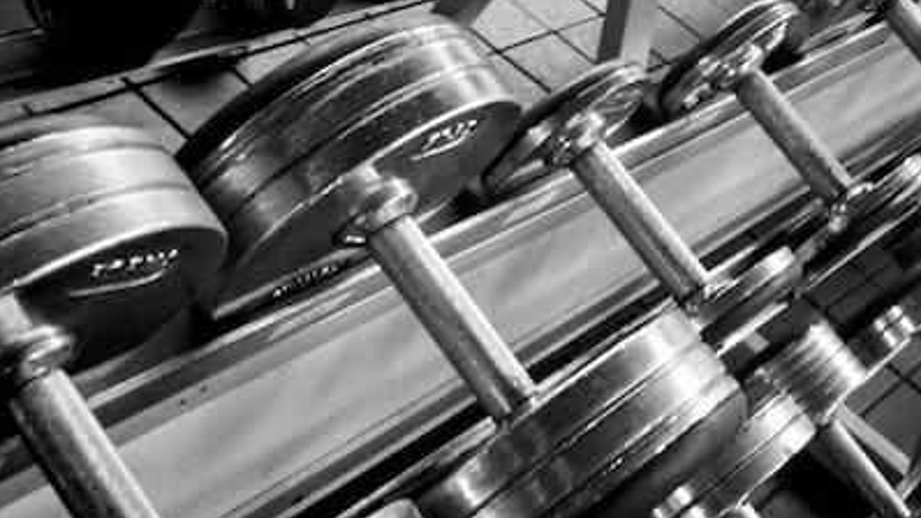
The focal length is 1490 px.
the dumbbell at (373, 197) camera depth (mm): 928
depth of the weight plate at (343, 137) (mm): 873
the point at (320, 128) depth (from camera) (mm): 868
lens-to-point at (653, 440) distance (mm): 841
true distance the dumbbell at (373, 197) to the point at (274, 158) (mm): 80
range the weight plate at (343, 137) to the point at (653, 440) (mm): 251
